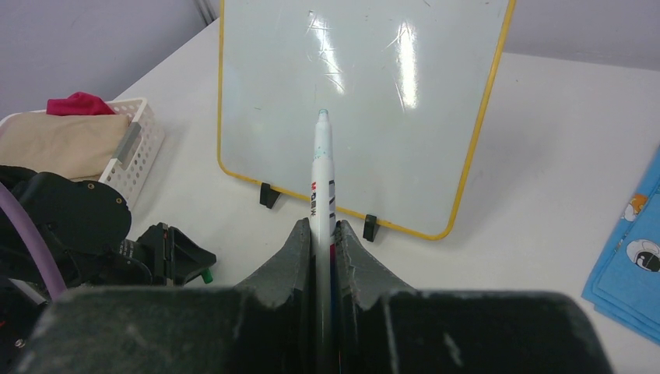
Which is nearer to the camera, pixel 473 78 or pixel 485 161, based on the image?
pixel 473 78

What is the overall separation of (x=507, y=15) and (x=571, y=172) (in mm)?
252

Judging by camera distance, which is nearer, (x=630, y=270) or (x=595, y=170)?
(x=630, y=270)

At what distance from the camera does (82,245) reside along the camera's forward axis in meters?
0.231

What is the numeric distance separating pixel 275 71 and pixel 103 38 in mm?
580

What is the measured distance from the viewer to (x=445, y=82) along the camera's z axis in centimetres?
33.9

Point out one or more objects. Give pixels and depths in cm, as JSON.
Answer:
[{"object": "whiteboard", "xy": [373, 117], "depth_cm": 38.1}]

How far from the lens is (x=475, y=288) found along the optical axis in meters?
0.372

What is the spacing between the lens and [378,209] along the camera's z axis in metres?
0.407

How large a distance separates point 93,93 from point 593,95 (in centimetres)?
98.5

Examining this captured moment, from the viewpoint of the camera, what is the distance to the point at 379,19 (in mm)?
352

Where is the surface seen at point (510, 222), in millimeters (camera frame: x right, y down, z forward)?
(224, 42, 413)

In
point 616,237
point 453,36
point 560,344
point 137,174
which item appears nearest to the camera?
point 560,344

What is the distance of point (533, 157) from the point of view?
465 mm

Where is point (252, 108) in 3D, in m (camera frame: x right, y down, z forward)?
(-0.102, -0.107, 0.454)

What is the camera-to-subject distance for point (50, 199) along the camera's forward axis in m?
0.223

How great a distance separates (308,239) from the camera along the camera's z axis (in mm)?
118

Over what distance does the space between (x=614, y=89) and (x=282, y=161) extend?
0.523m
